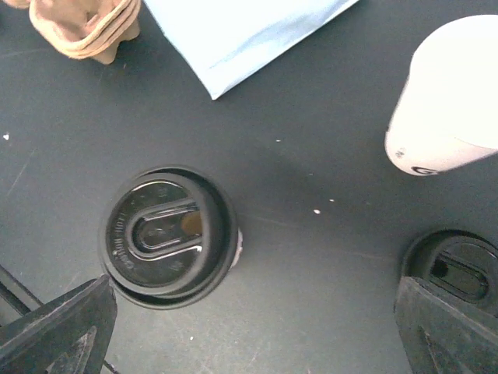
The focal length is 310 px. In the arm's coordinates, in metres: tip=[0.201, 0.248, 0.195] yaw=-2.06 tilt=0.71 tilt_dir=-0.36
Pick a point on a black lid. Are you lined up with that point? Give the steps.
Black lid: at (168, 231)
Going straight down, the gripper lands at: (277, 276)
Gap right in the picture ≈ -0.058 m
Gap up in the picture ≈ 0.029 m
Picture right, in the arm's axes = (cos(yaw), sin(yaw)) = (cos(-2.06), sin(-2.06)) = (-0.470, -0.883)
Picture up, in the arm's axes = (-sin(yaw), cos(yaw)) = (0.883, -0.470)
Move = gap right · picture right + gap up · picture up = -0.058 · (-0.470, -0.883) + 0.029 · (0.883, -0.470) = (0.053, 0.038) m
New position = tip + move = (0.201, 0.248) + (0.053, 0.038) = (0.254, 0.286) m
Distance to move = √(0.053² + 0.038²) = 0.065 m
Lined up (within 0.02 m)? 0.065 ≥ 0.02, so no
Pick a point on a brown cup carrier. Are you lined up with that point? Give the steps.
Brown cup carrier: at (83, 29)
Going straight down, the gripper lands at: (277, 276)
Gap right in the picture ≈ -0.220 m
Gap up in the picture ≈ 0.282 m
Picture right, in the arm's axes = (cos(yaw), sin(yaw)) = (cos(-2.06), sin(-2.06)) = (-0.470, -0.883)
Picture up, in the arm's axes = (-sin(yaw), cos(yaw)) = (0.883, -0.470)
Move = gap right · picture right + gap up · picture up = -0.220 · (-0.470, -0.883) + 0.282 · (0.883, -0.470) = (0.352, 0.062) m
New position = tip + move = (0.201, 0.248) + (0.352, 0.062) = (0.553, 0.310) m
Distance to move = √(0.352² + 0.062²) = 0.357 m
Lined up (within 0.02 m)? 0.357 ≥ 0.02, so no
